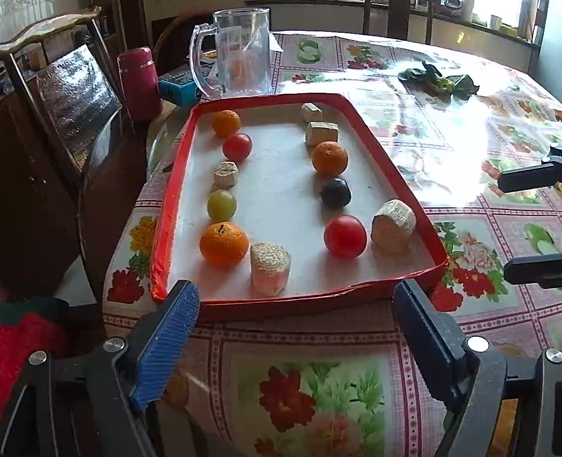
Of the spot at pixel (274,308) and the spot at pixel (82,95), the one sitting further away is the spot at pixel (82,95).
The picture puts the spot at pixel (254,60) at a depth of 14 in.
The actual distance between the spot at pixel (169,130) and the spot at pixel (293,16) is close to 59 in.
Of the two, the spot at pixel (293,16) and the spot at pixel (169,130), the farther is the spot at pixel (293,16).
